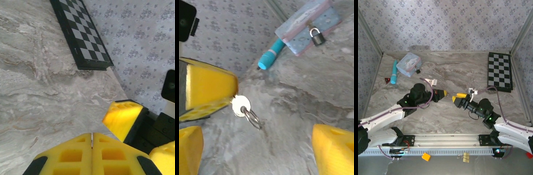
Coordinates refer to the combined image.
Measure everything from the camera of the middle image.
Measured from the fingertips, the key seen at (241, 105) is 46mm away.
